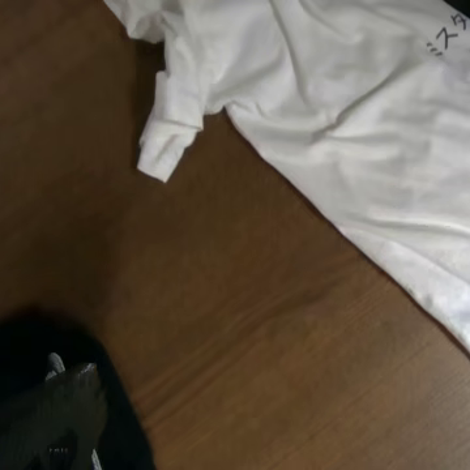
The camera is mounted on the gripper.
How far should the end effector advance along its axis to be level with the white T-shirt @ column 434, row 171, in inches? Roughly is fine. Just the number.
Answer: 9
Sideways move to line up with the white T-shirt @ column 434, row 171, please. In inches, please. Roughly is fine. Just the number. Use signs: + is left.
Answer: -4
